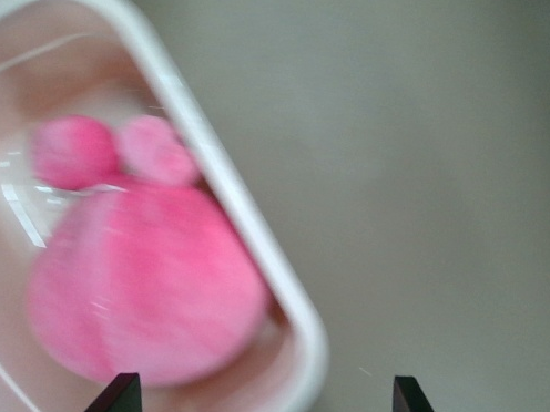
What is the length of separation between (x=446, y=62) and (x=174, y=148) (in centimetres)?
28.1

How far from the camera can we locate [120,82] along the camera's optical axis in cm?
42.1

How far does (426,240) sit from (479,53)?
195 mm

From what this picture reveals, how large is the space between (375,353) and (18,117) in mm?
412

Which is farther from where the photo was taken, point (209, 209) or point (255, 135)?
point (255, 135)

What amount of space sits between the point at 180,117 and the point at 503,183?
0.33 m

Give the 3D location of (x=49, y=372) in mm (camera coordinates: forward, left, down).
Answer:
(369, 193, 143)

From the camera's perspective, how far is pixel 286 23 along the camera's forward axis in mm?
423

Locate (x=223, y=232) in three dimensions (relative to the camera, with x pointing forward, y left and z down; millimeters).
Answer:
(320, 38, 20)

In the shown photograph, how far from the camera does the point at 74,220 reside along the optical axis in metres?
0.33

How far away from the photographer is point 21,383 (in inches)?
13.38

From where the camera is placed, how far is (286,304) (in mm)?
285

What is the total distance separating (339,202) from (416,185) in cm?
7.9

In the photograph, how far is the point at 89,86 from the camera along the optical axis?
421mm

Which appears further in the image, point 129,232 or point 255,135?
point 255,135

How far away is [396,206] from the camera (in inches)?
16.70

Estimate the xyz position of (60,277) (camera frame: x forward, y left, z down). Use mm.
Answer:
(319, 156, 53)

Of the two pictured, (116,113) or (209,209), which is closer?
(209,209)

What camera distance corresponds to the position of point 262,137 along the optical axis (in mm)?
423

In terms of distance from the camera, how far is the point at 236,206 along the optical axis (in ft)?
0.97

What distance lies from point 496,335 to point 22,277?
18.50 inches
